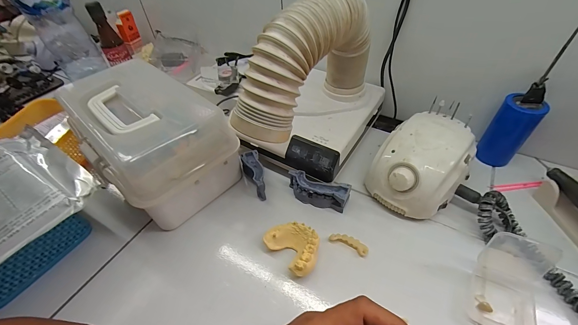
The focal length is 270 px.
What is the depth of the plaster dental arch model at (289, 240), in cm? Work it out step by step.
Opposite edges: (270, 228), (311, 271)
True span: about 7.3 cm
Span in pixels = sqrt((311 - 270)^2 + (271 - 228)^2) = 59 px
Depth = focal length * true span / span in pixels = 270 * 7.3 / 59 = 33.4 cm
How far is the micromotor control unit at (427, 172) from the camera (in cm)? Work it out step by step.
Opposite edges: (457, 119), (389, 209)
True span: about 15.6 cm
Span in pixels = sqrt((457 - 389)^2 + (209 - 119)^2) = 113 px
Depth = focal length * true span / span in pixels = 270 * 15.6 / 113 = 37.3 cm
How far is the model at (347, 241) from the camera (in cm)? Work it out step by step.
Opposite edges: (330, 234), (367, 253)
True span: about 5.2 cm
Span in pixels = sqrt((367 - 330)^2 + (253 - 234)^2) = 42 px
Depth = focal length * true span / span in pixels = 270 * 5.2 / 42 = 33.4 cm
